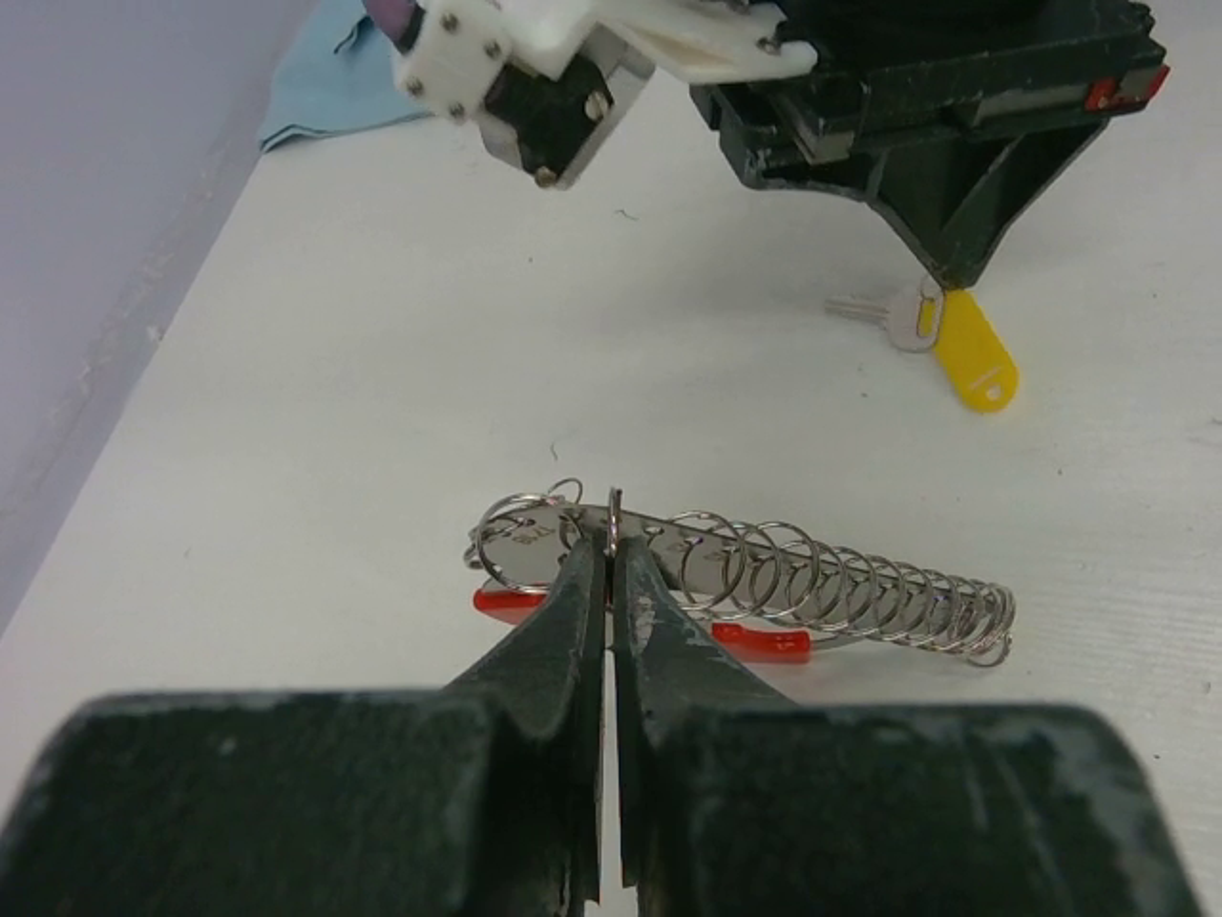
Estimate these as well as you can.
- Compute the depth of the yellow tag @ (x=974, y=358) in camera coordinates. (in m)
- ~0.259 metres
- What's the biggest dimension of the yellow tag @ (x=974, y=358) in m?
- ~0.042 metres
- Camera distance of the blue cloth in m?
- ~0.566 metres
